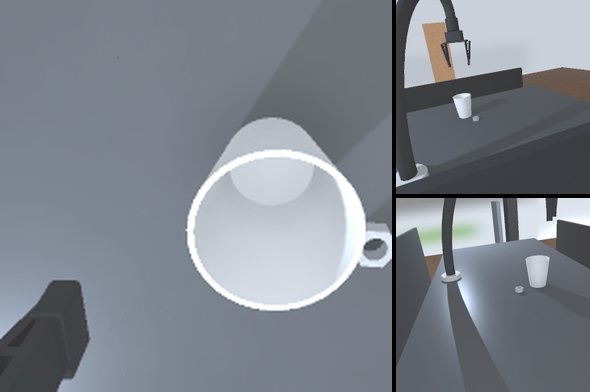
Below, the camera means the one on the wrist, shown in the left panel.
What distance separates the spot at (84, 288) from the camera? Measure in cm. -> 40.8 cm.
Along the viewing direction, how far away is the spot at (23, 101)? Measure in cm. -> Close to 36.1 cm.
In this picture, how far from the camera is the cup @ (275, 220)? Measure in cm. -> Somewhere near 35.0 cm.
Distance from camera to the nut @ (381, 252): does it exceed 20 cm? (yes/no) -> yes
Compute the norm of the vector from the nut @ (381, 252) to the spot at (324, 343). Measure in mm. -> Somewhere around 87 mm.
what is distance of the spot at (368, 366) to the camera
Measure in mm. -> Somewhere near 412 mm.
